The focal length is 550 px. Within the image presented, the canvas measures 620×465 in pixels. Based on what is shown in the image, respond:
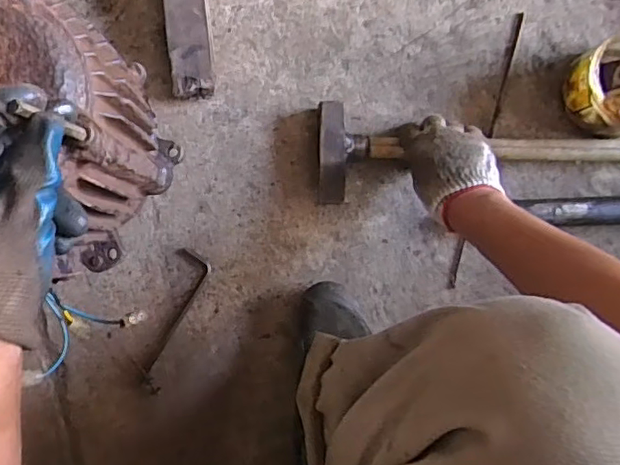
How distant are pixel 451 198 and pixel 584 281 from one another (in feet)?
0.493

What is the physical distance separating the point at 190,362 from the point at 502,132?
0.471 meters

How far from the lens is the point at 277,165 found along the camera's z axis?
674mm

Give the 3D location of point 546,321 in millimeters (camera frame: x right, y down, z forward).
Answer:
(108, 40, 280)

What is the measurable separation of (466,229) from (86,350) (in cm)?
45.3

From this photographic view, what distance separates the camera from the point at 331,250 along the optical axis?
0.682 m

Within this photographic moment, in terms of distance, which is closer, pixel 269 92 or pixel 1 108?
pixel 1 108

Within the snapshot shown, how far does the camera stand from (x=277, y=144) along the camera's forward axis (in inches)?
26.61

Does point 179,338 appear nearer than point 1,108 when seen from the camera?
No

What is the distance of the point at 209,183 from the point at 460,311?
42.6 centimetres

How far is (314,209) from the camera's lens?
0.679m

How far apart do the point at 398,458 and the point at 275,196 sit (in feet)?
1.363

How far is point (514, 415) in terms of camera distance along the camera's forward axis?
248mm

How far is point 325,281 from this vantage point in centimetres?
67.2

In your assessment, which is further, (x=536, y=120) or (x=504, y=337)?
(x=536, y=120)

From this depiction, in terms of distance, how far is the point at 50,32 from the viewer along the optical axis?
13.48 inches

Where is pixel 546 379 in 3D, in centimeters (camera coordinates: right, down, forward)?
(9.7, 6.1, 25.6)

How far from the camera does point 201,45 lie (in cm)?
61.1

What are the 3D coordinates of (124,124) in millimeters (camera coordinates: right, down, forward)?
(-144, -83, 399)

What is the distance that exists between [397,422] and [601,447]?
9.8 cm

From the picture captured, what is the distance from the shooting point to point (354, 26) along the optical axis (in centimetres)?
68.6
